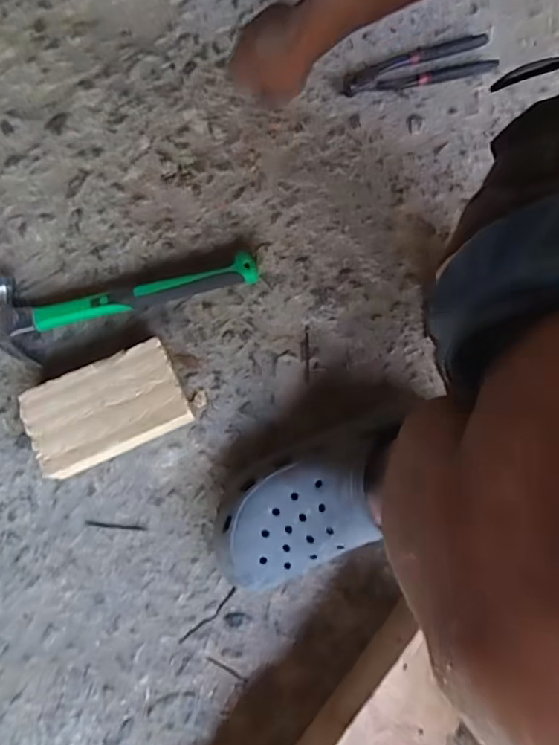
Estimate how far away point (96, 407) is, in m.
0.536
